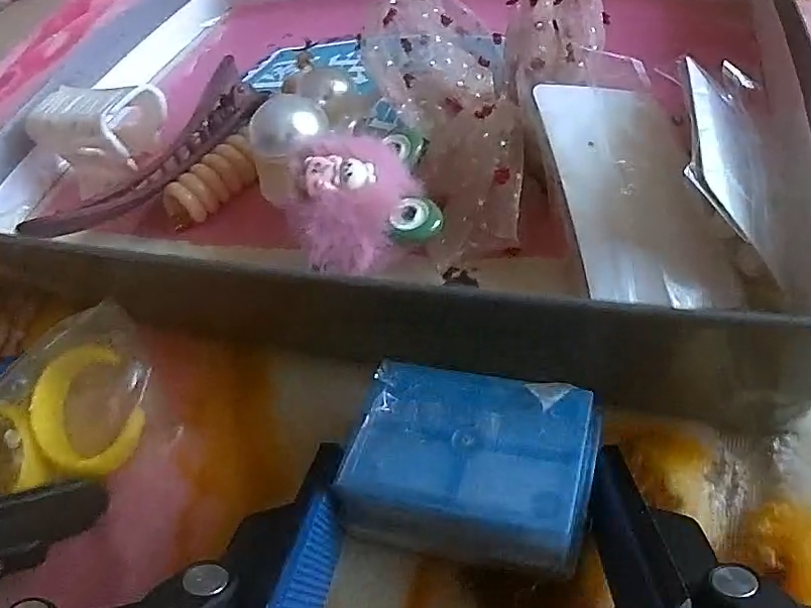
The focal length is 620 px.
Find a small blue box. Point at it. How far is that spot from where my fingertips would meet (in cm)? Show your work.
Where the fingertips would meet: at (473, 479), depth: about 12.9 cm
Small blue box: at (460, 467), depth: about 10.3 cm
Ahead = object depth - fingertip depth = 10.3 - 12.9 = -2.6 cm
Right of the fingertips: about -0.2 cm
Down from the fingertips: about -1.0 cm
Total distance = sqrt(ahead^2 + right^2 + down^2) = sqrt((-2.6)^2 + (-0.2)^2 + (-1.0)^2) = 2.8 cm
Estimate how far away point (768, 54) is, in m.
0.20
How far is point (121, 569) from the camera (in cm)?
12.3
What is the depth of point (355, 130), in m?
0.16
